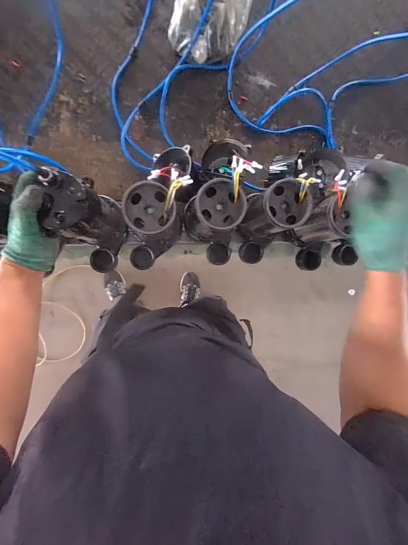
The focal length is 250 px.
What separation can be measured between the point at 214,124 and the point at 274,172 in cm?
21.2

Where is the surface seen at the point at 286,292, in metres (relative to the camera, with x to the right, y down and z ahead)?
(0.537, 0.127, 1.620)

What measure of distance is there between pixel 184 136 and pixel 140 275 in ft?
2.970

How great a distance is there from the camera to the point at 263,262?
5.375 feet

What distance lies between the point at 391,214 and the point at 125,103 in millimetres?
594

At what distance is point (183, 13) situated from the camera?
552mm

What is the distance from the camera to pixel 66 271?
1317 mm

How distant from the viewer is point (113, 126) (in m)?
0.598

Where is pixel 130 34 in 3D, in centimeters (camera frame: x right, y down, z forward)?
(-17.5, -56.5, 59.4)

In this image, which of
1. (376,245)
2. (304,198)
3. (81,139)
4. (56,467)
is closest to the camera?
(56,467)

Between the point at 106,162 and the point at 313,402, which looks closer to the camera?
the point at 106,162

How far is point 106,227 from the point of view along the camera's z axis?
561mm

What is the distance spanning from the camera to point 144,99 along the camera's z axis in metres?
0.591

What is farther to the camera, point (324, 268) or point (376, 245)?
point (324, 268)

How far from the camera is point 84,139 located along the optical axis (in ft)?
1.876

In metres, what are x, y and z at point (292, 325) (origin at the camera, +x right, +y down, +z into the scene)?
(0.578, 0.347, 1.624)

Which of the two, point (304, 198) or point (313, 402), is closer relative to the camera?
point (304, 198)

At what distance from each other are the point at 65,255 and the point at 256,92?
3.690 ft

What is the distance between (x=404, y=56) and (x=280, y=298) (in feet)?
4.022

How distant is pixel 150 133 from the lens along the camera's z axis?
0.602 metres

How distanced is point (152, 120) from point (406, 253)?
58.7 centimetres

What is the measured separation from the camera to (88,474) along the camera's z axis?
182mm

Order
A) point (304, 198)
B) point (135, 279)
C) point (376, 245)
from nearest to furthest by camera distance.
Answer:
point (376, 245) < point (304, 198) < point (135, 279)
